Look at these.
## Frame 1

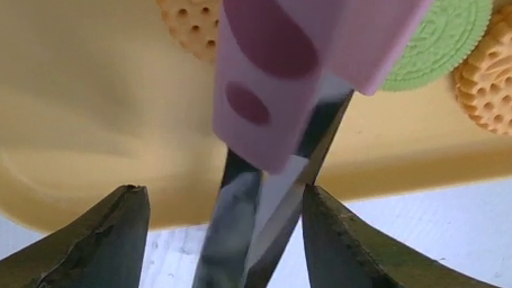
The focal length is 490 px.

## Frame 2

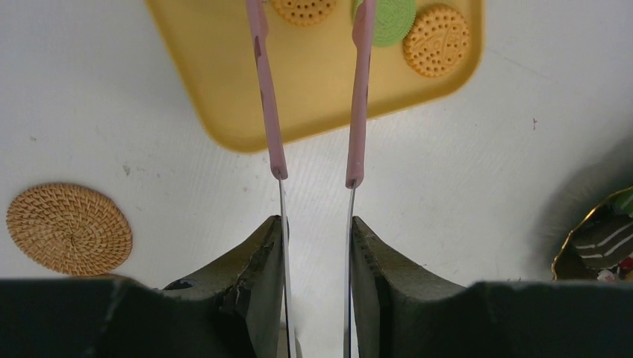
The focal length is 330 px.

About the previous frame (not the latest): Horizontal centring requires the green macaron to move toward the left.
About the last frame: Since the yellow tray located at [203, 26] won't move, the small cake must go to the left in the image to meet it.
